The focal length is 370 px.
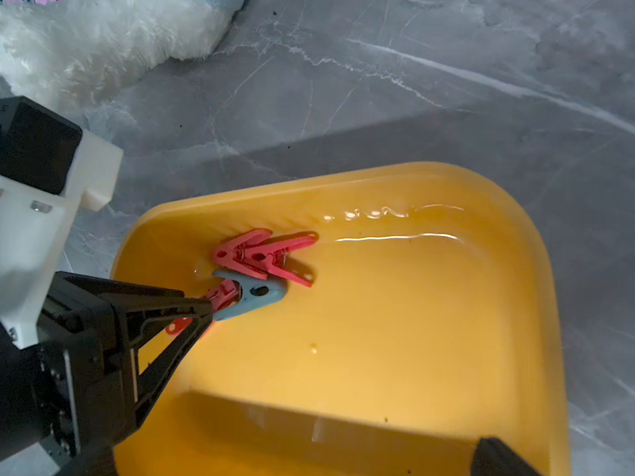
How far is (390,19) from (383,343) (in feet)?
0.649

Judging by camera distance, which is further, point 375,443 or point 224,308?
point 224,308

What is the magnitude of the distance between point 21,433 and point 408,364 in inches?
7.03

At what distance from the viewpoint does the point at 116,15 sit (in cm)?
23.4

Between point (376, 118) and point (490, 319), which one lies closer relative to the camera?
point (490, 319)

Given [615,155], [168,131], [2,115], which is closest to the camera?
[2,115]

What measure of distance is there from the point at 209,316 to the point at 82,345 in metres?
0.080

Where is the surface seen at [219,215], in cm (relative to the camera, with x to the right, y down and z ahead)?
(-6.0, -1.3, 22.1)

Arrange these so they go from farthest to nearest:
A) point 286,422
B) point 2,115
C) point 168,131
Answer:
point 168,131, point 286,422, point 2,115

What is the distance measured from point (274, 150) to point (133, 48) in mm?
116

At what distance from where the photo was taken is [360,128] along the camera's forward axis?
0.251 metres

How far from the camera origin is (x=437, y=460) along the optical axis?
0.635ft

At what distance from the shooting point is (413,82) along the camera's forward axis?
0.796 feet

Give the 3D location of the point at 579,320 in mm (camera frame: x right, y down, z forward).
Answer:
(124, 37, 188)

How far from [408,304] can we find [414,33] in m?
0.163

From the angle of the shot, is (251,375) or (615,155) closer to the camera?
(615,155)

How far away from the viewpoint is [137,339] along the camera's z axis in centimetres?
15.1

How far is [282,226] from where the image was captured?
0.228 m

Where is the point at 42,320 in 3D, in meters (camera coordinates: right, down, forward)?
(-0.107, 0.030, 0.132)

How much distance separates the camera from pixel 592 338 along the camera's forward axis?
18.4 cm

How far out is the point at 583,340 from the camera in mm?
185

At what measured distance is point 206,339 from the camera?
0.869ft

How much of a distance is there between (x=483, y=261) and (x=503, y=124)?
2.91 inches
